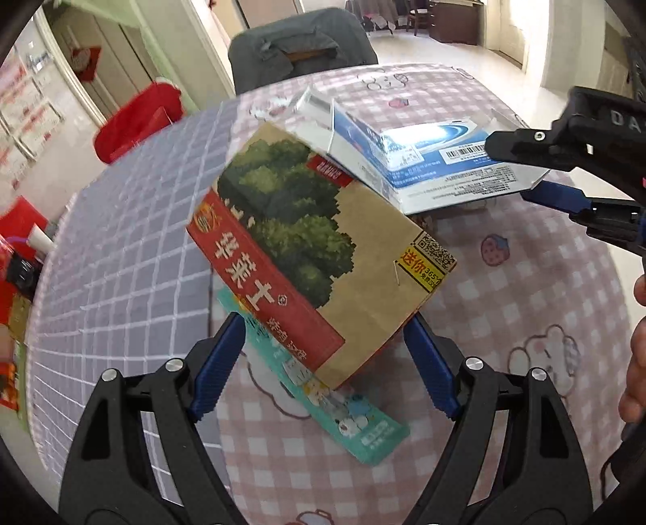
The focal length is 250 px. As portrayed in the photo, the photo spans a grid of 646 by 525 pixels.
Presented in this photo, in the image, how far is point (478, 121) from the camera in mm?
158

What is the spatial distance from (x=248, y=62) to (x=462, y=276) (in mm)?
952

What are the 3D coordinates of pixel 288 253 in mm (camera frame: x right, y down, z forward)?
(-18, 1, 125)

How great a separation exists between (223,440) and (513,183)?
249mm

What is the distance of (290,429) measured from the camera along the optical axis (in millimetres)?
118

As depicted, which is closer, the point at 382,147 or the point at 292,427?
the point at 292,427

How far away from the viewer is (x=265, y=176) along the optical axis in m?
0.138

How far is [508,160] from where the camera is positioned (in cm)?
9.8

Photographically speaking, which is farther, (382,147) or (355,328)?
(382,147)

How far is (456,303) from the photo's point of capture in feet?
0.438

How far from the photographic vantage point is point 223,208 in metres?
0.146

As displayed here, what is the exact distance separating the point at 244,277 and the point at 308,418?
3.53 inches

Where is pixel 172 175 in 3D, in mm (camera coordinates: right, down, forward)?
(-206, -101, 283)

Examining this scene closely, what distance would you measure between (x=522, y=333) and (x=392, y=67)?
39.1 centimetres

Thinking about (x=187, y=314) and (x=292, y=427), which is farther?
(x=187, y=314)

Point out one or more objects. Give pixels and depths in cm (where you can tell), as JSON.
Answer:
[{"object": "grey-draped chair", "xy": [299, 49], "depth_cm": 68.7}, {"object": "red bag", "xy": [137, 117], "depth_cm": 63.8}, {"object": "pink checked table", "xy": [545, 303]}, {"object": "flat teal packet", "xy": [363, 428], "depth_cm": 10.4}, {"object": "purple grid cloth", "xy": [133, 242], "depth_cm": 23.6}]

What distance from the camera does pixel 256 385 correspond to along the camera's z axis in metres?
0.135

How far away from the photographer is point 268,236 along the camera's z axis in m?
0.131
